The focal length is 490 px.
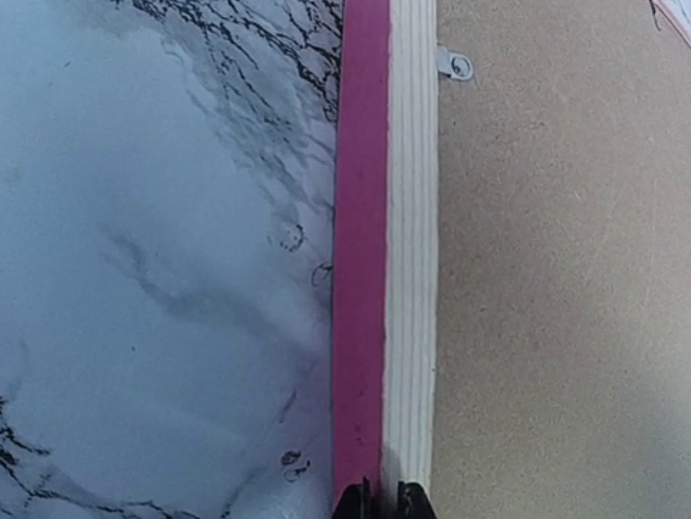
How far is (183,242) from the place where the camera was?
0.092 m

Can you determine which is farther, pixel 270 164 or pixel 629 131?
pixel 629 131

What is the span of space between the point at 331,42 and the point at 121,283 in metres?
0.074

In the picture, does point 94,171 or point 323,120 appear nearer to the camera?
point 94,171

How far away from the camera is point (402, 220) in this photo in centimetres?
10.0

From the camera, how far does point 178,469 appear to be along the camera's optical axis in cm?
8.8

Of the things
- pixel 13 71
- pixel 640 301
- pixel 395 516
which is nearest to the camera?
pixel 13 71

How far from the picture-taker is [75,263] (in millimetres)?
80

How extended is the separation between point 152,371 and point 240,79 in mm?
63

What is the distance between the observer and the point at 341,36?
11.3 centimetres

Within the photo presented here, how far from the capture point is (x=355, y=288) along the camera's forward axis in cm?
10.3

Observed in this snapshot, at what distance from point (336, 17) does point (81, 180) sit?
2.88 inches

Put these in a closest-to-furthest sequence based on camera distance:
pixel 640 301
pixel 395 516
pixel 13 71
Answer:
1. pixel 13 71
2. pixel 395 516
3. pixel 640 301

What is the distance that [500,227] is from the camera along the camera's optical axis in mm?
128

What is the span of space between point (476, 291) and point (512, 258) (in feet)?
0.057

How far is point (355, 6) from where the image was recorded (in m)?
0.109

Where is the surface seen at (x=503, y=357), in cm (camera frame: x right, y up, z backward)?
(4.4, -2.7, -12.7)

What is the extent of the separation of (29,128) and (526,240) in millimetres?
128

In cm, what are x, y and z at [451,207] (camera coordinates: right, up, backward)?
(2.6, 1.3, -11.8)

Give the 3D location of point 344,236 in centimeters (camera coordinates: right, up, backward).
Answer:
(0.0, 0.5, -10.7)

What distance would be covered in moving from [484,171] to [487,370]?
54 millimetres

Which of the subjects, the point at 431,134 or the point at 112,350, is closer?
the point at 112,350

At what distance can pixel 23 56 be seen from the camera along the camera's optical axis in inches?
2.87
